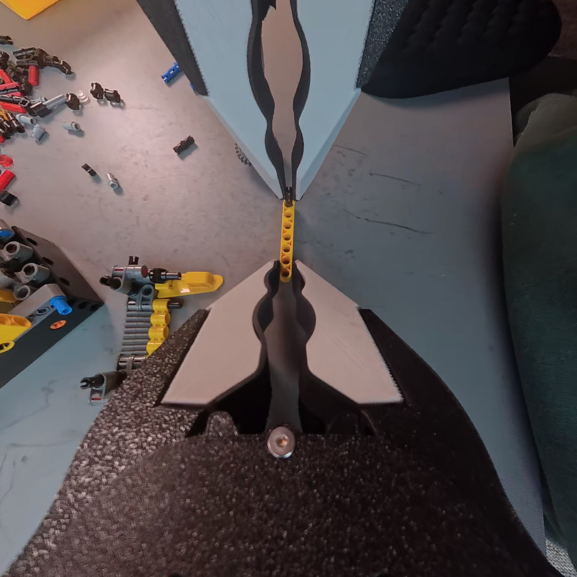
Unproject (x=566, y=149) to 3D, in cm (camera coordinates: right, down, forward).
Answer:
(14.3, -7.2, 12.5)

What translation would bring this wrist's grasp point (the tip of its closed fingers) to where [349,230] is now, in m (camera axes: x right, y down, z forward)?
(0.041, -0.025, 0.012)

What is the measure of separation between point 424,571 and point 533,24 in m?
0.33

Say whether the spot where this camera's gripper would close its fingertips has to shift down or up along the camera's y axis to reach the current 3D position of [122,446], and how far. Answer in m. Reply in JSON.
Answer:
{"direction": "down", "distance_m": 0.050}

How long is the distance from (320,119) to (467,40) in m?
0.18

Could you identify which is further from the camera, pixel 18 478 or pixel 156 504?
pixel 18 478

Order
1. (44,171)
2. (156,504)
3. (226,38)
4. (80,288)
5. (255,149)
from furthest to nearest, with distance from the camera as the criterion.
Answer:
(44,171) → (80,288) → (255,149) → (226,38) → (156,504)

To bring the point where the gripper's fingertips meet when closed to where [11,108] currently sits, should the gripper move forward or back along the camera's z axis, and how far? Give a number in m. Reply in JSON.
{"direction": "forward", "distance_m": 0.025}

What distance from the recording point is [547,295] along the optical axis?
12.3 centimetres

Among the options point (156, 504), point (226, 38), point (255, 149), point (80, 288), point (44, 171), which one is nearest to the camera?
point (156, 504)

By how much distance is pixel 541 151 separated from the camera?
0.454 feet

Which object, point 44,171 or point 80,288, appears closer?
point 80,288

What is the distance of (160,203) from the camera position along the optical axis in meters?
0.17

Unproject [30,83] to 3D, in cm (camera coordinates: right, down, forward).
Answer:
(-19.6, -15.6, 18.4)

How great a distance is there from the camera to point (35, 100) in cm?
17.8

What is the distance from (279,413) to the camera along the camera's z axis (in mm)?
137

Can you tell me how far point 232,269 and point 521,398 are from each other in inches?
7.41

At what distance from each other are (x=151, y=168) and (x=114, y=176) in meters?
0.03

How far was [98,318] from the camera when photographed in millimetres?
147

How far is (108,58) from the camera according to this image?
0.20 m

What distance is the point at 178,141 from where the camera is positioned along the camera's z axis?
0.18 meters

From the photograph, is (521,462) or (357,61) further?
(521,462)

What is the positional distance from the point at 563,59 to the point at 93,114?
456 millimetres

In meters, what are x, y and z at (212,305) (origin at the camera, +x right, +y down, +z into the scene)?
(-0.031, 0.007, 0.099)

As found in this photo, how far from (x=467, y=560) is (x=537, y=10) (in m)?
0.34

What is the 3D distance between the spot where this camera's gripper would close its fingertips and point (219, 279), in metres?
0.04

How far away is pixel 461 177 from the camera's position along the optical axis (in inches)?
6.91
